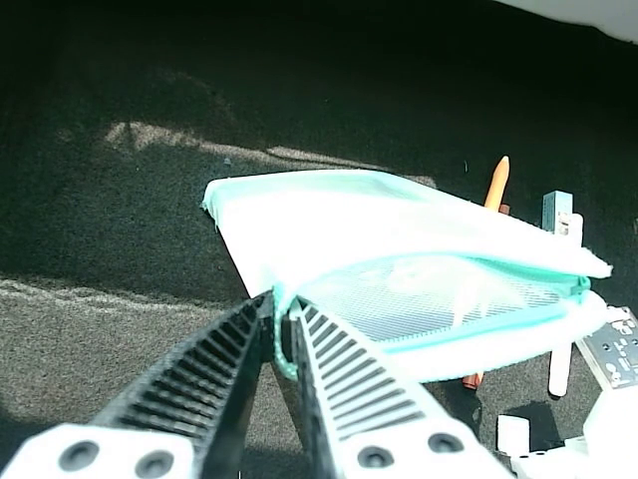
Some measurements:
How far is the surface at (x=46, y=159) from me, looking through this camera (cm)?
26.0
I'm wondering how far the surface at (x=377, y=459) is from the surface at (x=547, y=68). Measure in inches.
12.3
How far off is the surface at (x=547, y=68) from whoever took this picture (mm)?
304
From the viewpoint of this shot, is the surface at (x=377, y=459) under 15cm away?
yes
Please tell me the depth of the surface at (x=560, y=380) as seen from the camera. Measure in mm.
297
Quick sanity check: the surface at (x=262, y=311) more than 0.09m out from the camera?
yes
